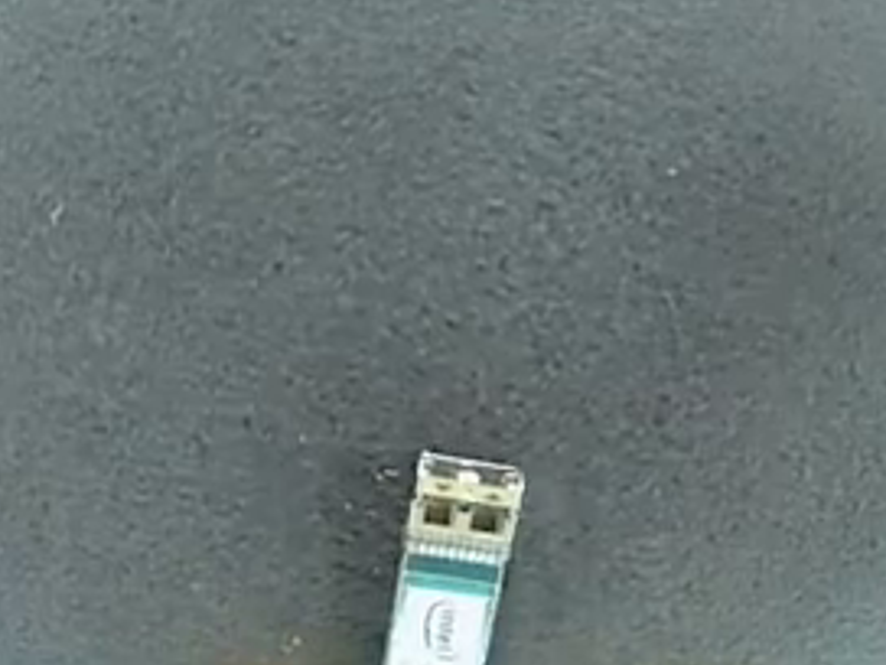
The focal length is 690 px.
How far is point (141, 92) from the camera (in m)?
0.088
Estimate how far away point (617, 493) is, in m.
0.098
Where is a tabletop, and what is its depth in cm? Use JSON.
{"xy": [346, 96], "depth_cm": 9.1}
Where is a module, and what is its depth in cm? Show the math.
Pixel: (441, 617)
Edges: (389, 629), (488, 650)
Apparent size = √((488 − 389)² + (650 − 629)²) = 101 px
Physical size ≈ 1.4 cm
Distance from the camera = focal length × physical size / apparent size = 690 × 1.4 / 101 = 9.6 cm
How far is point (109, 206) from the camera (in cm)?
8.9
